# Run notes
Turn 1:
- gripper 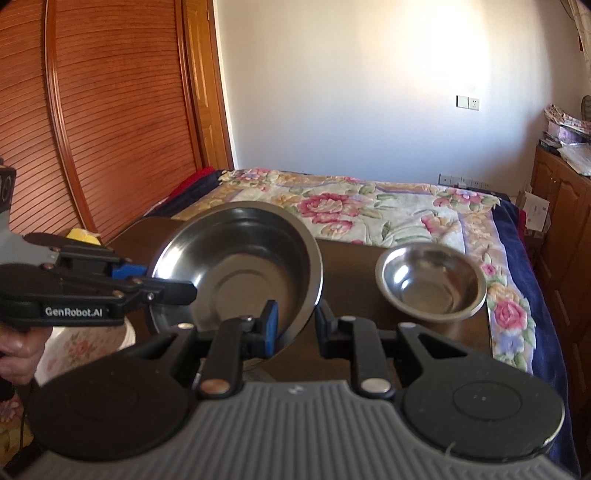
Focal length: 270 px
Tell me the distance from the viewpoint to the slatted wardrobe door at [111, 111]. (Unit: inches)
30.8 inches.
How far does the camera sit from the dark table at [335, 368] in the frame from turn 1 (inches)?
9.3 inches.
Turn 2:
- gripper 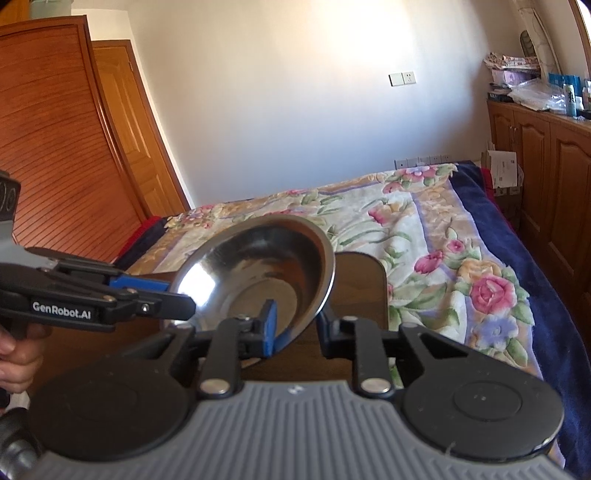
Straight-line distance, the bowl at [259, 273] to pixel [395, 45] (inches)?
71.6 inches.
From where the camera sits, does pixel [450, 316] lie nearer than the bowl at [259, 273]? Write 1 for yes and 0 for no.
0
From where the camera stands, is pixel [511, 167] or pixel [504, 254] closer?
Pixel [504, 254].
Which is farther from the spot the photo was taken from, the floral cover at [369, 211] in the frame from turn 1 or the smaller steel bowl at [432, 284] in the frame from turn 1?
The floral cover.
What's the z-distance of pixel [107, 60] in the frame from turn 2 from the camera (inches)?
53.5 inches.
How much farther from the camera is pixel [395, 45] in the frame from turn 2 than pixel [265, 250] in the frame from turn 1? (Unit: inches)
45.0 inches.
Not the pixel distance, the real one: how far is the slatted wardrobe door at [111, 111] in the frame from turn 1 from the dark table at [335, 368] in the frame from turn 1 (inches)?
44.3 inches.
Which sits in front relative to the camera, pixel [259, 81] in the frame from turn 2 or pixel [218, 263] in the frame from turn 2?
Pixel [218, 263] in the frame from turn 2.
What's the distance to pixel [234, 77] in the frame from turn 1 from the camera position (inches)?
76.6 inches.
